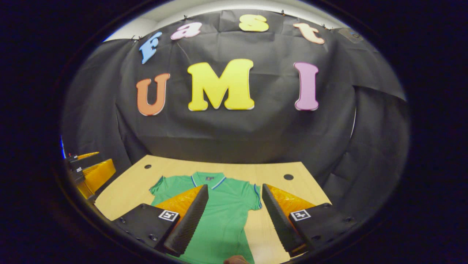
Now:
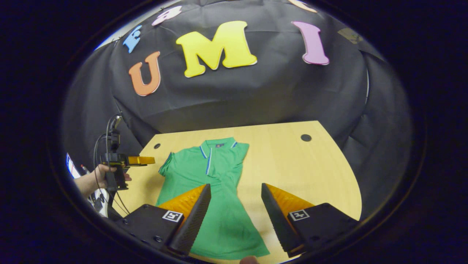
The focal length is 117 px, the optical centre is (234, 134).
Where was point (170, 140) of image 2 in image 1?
[162, 164]
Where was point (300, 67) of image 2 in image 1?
[291, 113]
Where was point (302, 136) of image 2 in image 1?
[285, 175]
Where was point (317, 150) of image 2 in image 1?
[298, 188]
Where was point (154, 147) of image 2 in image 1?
[145, 167]
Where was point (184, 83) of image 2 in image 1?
[185, 115]
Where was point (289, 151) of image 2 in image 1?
hidden
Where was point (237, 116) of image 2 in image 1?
[228, 153]
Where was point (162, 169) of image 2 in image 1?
[152, 189]
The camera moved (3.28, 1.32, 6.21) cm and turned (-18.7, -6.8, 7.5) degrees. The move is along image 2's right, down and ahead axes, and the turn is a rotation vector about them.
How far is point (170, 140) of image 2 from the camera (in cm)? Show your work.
Match in image 1: (162, 164)
Lens distortion: too large to triangulate
Depth by eye ~ 66.7 cm
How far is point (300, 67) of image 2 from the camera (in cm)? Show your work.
Match in image 1: (291, 113)
Lens distortion: too large to triangulate
Depth by eye ~ 37.6 cm
